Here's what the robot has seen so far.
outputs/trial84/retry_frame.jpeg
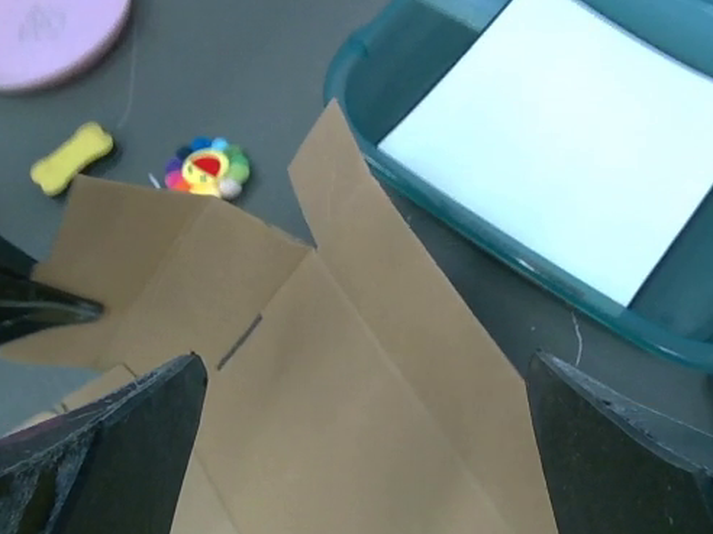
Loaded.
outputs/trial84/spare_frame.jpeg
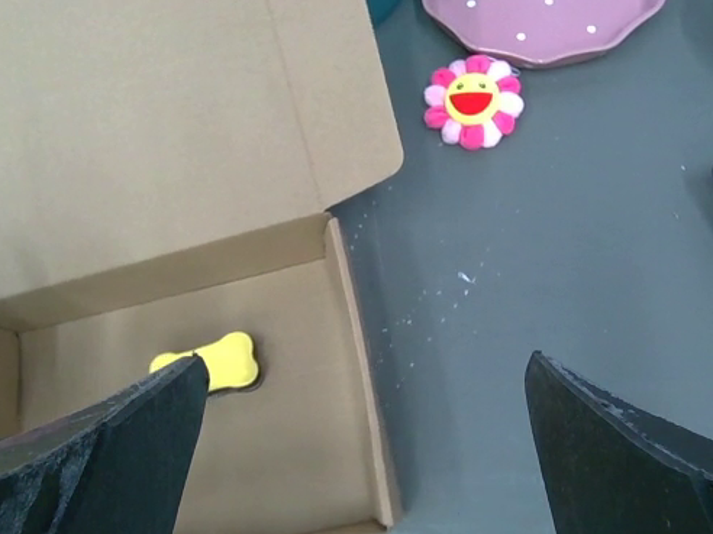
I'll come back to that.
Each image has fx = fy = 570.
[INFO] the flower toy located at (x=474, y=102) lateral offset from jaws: 7 centimeters right
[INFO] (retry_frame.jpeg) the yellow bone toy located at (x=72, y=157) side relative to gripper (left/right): Left
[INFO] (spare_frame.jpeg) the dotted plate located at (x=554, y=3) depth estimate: 43 centimeters
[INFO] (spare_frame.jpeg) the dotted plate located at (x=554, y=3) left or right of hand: Right
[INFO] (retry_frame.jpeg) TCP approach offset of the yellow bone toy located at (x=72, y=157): 32 centimeters
